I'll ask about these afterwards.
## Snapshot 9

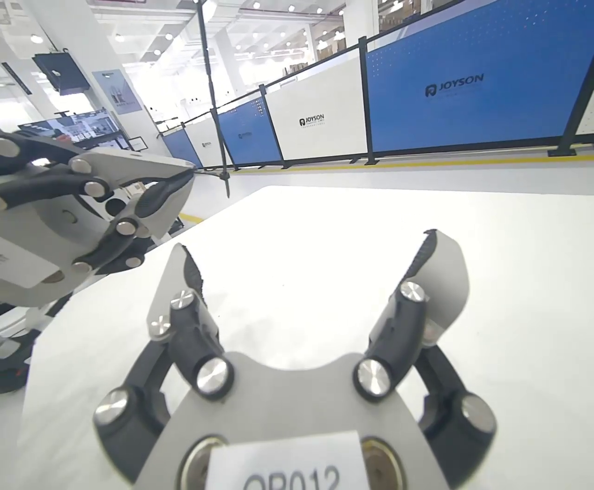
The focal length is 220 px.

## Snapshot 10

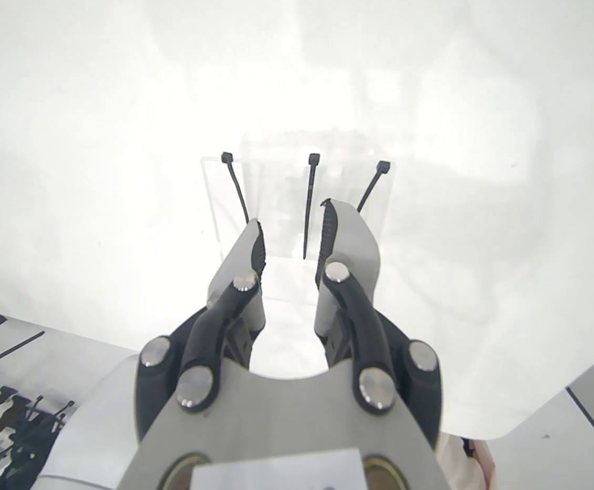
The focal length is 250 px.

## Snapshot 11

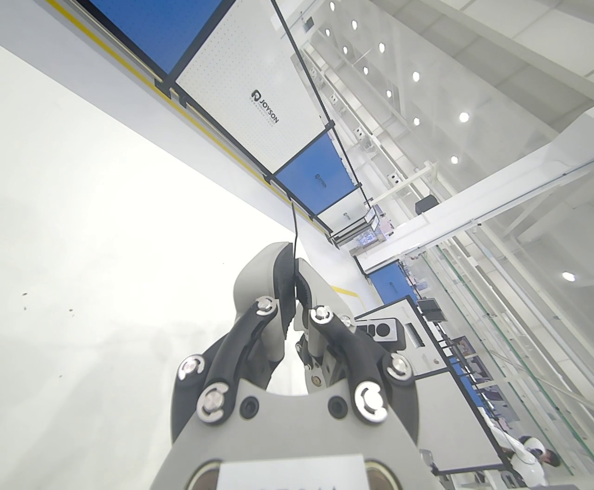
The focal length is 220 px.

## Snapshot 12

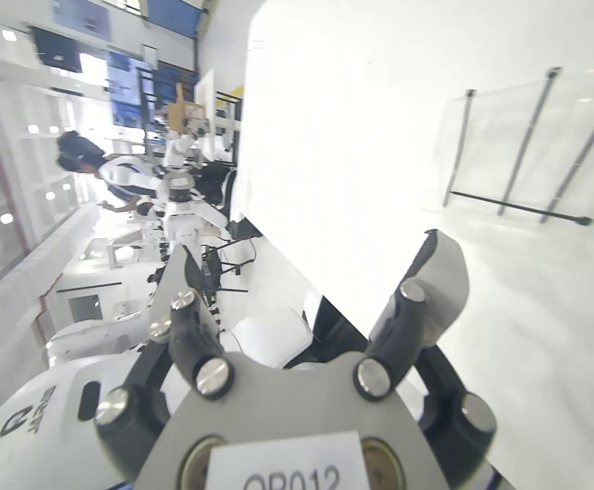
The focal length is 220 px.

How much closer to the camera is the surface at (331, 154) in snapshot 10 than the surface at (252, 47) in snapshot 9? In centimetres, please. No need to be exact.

546 centimetres

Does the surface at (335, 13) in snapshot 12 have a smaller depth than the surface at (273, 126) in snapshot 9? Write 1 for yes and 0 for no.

1

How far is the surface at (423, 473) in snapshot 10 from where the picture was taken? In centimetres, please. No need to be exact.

6 centimetres

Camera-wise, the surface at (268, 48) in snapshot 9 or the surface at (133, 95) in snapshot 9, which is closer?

The surface at (133, 95) in snapshot 9

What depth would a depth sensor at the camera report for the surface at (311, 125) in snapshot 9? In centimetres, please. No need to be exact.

257 centimetres

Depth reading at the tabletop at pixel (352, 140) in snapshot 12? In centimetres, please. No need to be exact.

32 centimetres

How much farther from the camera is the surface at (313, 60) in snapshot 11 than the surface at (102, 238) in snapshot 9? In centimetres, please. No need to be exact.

599 centimetres

